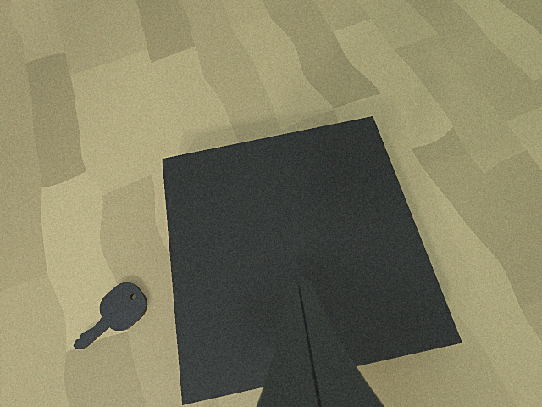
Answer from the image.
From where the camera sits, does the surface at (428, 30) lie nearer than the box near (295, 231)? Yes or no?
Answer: no
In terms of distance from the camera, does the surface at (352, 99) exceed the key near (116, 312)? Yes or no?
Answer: yes
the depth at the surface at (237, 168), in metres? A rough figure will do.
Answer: 0.21 metres
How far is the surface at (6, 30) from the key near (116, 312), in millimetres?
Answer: 297 millimetres
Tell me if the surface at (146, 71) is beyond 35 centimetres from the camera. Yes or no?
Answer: no
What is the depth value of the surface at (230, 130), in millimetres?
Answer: 248 millimetres
